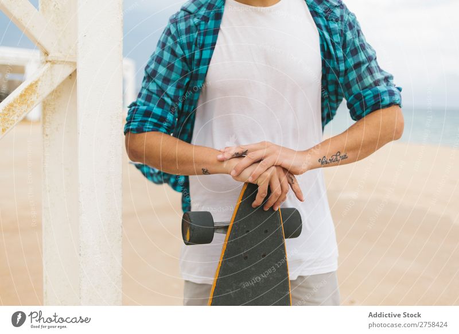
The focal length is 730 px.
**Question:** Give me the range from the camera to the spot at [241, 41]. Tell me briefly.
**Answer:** Approximately 1.6 meters.

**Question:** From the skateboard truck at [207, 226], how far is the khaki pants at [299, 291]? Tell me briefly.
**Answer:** ~0.3 meters

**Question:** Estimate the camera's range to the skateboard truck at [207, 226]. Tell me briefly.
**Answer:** It's roughly 1.4 meters from the lens.

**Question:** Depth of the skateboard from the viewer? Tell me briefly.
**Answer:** Depth: 1.5 meters.

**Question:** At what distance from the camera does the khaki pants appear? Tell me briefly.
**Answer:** The depth is 1.6 meters.

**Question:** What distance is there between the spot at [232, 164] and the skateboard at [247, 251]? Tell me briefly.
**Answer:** Somewhere around 0.2 meters.

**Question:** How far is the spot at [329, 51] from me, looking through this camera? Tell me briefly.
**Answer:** It's 1.6 meters away.

